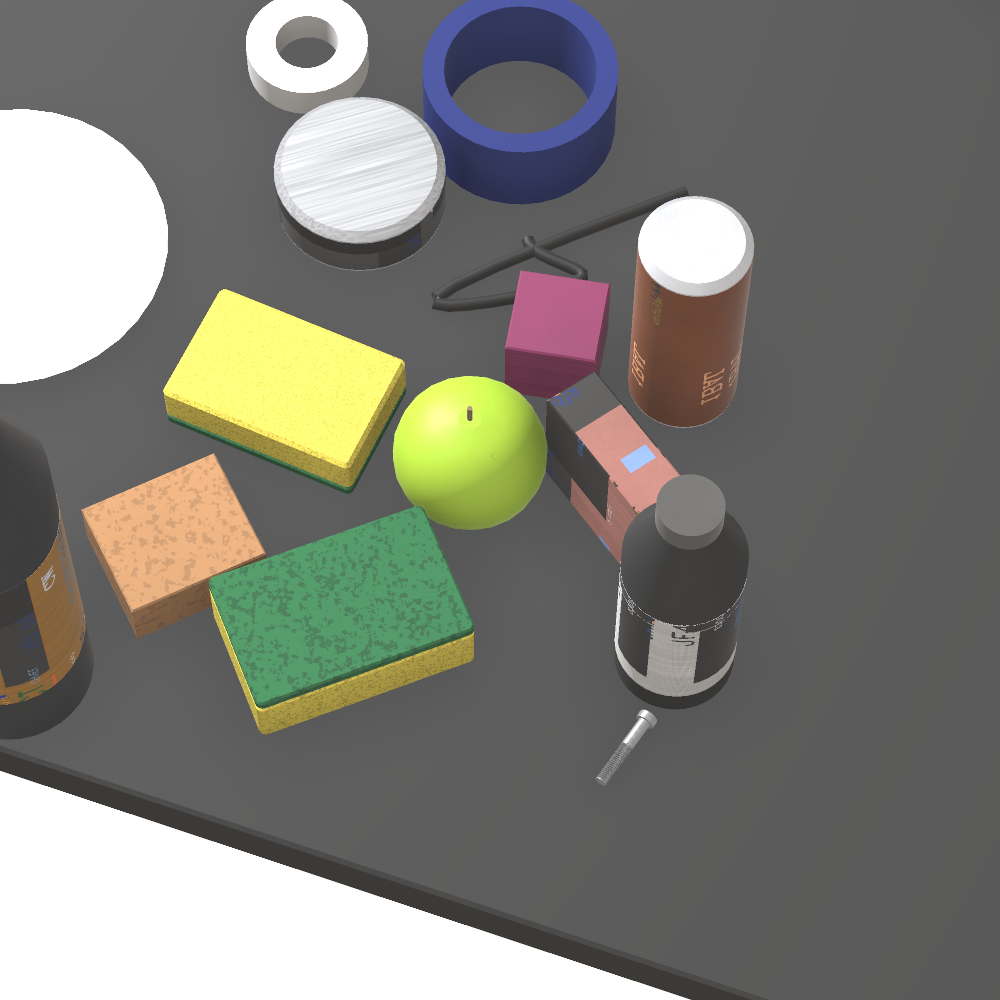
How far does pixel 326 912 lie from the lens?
100.15 inches

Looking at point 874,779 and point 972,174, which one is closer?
point 874,779

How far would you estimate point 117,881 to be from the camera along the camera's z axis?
2.554m

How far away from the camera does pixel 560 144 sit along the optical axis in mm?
1722

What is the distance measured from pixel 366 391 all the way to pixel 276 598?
0.120m

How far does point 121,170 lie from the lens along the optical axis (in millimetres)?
1755

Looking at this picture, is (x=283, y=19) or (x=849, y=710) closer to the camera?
(x=849, y=710)

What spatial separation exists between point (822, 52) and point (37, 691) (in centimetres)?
53.6

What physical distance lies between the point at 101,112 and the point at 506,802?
43.0 centimetres

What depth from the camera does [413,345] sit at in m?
1.725

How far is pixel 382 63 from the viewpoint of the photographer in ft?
5.908

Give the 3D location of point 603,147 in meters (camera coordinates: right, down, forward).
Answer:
(0.052, -0.177, 1.760)

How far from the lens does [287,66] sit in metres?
1.777

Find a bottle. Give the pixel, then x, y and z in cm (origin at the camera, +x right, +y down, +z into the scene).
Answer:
[680,595], at (7.9, 4.2, 153.6)

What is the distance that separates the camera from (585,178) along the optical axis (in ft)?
5.790

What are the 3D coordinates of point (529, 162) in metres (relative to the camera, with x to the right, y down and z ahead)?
(0.015, -0.166, 1.728)

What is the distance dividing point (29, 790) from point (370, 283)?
948 millimetres
